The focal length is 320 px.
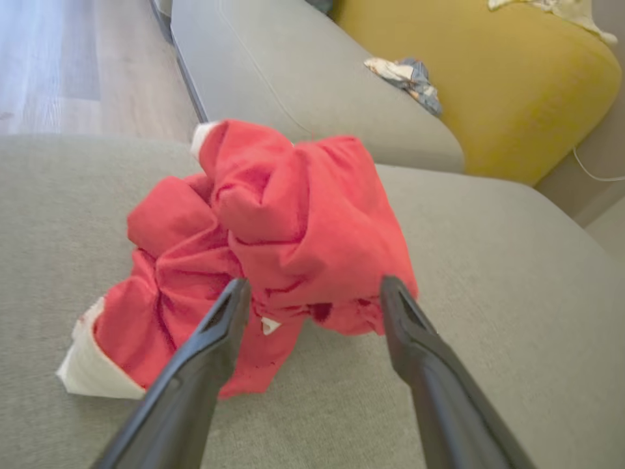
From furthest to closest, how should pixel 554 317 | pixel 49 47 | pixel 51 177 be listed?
pixel 49 47, pixel 554 317, pixel 51 177

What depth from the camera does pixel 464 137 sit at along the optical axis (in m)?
0.885

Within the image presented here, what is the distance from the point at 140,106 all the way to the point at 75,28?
671 millimetres

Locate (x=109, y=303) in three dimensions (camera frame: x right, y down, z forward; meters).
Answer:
(-0.106, 0.036, 0.167)

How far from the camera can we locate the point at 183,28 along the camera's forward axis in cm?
117.9

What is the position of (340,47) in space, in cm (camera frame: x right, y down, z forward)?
(9.9, -64.7, 112.3)

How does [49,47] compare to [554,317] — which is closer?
[554,317]

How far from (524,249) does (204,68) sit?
93.9 centimetres

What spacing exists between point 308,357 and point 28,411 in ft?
0.564

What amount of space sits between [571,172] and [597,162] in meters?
0.065

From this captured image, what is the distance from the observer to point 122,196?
31.0 centimetres

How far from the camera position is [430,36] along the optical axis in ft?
3.109

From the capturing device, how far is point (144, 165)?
35.3cm

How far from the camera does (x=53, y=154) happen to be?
31.3cm

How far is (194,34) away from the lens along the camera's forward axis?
1.057 metres

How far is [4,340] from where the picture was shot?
196mm

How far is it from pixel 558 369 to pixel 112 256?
1.498 ft

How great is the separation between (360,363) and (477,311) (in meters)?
0.181

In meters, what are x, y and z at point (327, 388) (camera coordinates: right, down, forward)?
(0.011, 0.113, 0.236)

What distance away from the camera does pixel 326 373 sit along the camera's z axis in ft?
0.801

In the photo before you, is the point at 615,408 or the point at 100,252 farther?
the point at 615,408

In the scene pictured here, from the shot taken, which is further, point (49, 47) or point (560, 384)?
point (49, 47)

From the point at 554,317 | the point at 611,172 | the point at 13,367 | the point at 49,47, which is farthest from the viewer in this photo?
the point at 49,47
